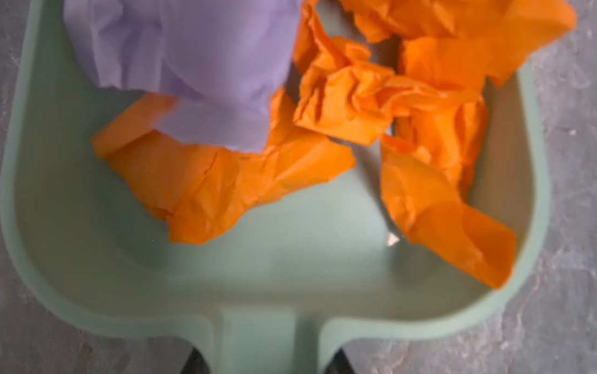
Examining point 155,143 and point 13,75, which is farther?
point 13,75

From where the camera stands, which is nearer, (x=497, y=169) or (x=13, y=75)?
(x=497, y=169)

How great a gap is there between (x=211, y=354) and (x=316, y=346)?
0.023 metres

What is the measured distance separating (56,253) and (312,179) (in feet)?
0.239

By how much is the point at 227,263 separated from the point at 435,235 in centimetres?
6.2

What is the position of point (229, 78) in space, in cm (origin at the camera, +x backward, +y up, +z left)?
(-7.1, 2.1, 1.4)

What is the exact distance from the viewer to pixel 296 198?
0.118m

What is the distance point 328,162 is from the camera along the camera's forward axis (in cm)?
11.0

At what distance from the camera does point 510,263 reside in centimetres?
8.9

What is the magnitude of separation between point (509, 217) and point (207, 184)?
0.082 meters

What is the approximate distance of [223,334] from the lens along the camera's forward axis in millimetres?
88

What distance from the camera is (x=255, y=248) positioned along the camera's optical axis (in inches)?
4.68

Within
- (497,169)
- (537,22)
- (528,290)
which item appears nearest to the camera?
(537,22)

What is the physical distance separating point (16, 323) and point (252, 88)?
0.154m

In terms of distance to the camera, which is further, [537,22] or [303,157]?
[303,157]

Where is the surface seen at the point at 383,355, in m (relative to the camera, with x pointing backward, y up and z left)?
(-0.142, -0.056, -0.030)

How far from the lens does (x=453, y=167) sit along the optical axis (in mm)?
106

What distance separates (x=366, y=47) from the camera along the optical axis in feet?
0.368

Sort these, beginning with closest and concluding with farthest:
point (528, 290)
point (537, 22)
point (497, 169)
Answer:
point (537, 22), point (497, 169), point (528, 290)

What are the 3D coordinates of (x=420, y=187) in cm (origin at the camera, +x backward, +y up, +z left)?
(-10.5, 0.0, -3.3)

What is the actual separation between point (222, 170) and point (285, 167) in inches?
0.74

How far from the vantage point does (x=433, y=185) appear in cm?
10.3

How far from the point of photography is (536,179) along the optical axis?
0.094 m
